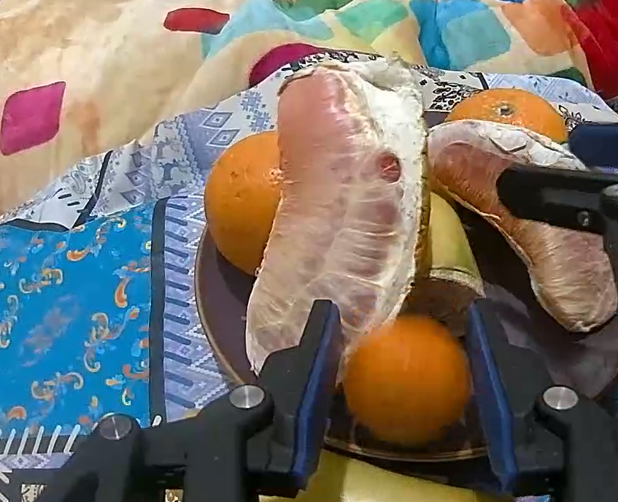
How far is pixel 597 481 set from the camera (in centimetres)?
5.2

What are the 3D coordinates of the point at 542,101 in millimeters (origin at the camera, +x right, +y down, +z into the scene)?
(109, -70, 183)

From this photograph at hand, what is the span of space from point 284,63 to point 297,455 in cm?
35.8

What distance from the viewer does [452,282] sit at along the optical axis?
0.141 m

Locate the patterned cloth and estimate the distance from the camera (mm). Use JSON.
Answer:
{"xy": [40, 313], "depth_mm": 205}

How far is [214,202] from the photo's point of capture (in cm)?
16.7

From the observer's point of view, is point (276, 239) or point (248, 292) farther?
point (248, 292)

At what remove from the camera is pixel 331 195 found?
0.140 metres

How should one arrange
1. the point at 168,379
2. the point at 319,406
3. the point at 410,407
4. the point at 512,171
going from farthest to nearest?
1. the point at 168,379
2. the point at 512,171
3. the point at 410,407
4. the point at 319,406

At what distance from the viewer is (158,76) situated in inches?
16.78

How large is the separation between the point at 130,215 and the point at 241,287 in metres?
0.099

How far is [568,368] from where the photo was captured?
0.135 meters

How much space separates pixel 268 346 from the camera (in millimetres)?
142

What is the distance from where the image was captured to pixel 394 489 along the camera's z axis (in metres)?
0.111

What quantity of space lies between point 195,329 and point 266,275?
0.064 meters

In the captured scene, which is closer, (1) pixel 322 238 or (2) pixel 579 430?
(2) pixel 579 430

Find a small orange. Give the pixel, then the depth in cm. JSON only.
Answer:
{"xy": [406, 380], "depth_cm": 11.1}

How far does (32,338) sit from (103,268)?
0.055m

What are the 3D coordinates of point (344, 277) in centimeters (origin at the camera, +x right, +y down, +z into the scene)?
(1.1, 0.8, 13.6)
